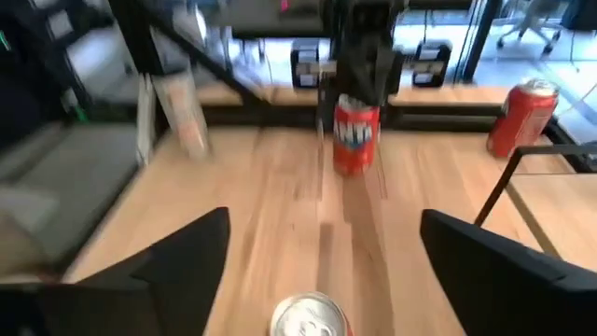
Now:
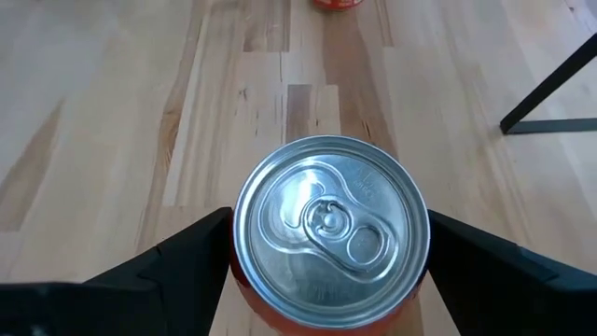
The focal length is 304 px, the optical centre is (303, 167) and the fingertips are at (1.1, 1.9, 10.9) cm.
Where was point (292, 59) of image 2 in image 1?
[323, 205]
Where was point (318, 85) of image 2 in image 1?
[339, 223]
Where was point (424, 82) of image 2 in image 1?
[407, 225]
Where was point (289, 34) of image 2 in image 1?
[322, 187]
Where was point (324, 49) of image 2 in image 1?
[343, 200]
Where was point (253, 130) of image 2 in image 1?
[297, 249]
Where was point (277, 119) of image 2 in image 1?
[313, 243]
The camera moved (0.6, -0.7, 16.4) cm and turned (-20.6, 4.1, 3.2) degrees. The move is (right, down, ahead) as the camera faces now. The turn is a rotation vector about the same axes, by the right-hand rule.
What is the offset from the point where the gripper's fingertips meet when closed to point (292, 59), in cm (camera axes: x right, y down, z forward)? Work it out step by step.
Same point in image 1: (323, 205)
Lens distortion: small
Corrected for the turn = (323, 205) rotated by (20.6, -4.1, -3.2) degrees = (300, 94)
Shift in y = 94 - 59 = 35 px
Pixels from centre = 94 - 167 = -73 px
Depth = (focal length · move down - pixels from centre · move ahead) / shift = (304 · (-0.7) - (-73) · 16.4) / 35 = (-212.8 - (-1197.2)) / 35 = 984.4 / 35 = 28.1 cm
Right of the camera = (x - centre x) · depth / focal length = (292 - 303) · 28.1 / 304 = -1.0 cm
Down from the camera = (y - centre y) · depth / focal length = (59 - 167) · 28.1 / 304 = -10.0 cm
From the fingertips = (right, down, depth) - fingertips = (-1.0, -10.0, 28.1) - (1.1, 1.9, 10.9) = (-2.1, -11.9, 17.2) cm
If I closed now, would that point be between the fingertips? no
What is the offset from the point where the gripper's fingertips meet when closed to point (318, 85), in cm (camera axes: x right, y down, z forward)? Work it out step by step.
Same point in image 1: (339, 223)
Lens distortion: small
Corrected for the turn = (339, 223) rotated by (20.6, -4.1, -3.2) degrees = (317, 111)
Shift in y = 111 - 85 = 26 px
Pixels from centre = 111 - 167 = -56 px
Depth = (focal length · move down - pixels from centre · move ahead) / shift = (304 · (-0.7) - (-56) · 16.4) / 26 = (-212.8 - (-918.4)) / 26 = 705.6 / 26 = 27.1 cm
Right of the camera = (x - centre x) · depth / focal length = (318 - 303) · 27.1 / 304 = 1.3 cm
Down from the camera = (y - centre y) · depth / focal length = (85 - 167) · 27.1 / 304 = -7.3 cm
From the fingertips = (right, down, depth) - fingertips = (1.3, -7.3, 27.1) - (1.1, 1.9, 10.9) = (0.2, -9.2, 16.2) cm
If I closed now, would that point be between the fingertips? no
